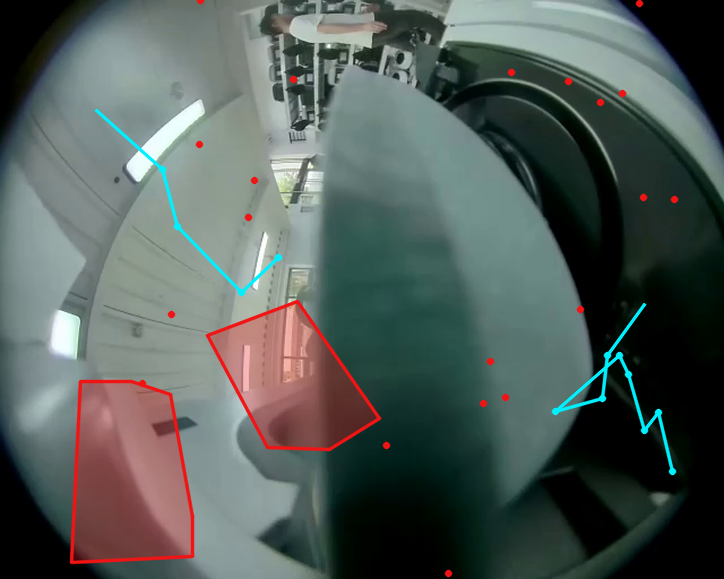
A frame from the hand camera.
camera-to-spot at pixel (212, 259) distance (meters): 2.0
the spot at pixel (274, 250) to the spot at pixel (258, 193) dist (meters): 1.7
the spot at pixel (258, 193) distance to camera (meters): 3.0
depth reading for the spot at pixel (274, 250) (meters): 4.4
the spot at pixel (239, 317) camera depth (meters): 2.7
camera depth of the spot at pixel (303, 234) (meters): 5.0
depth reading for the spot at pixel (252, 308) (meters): 3.3
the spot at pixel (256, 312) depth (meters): 3.4
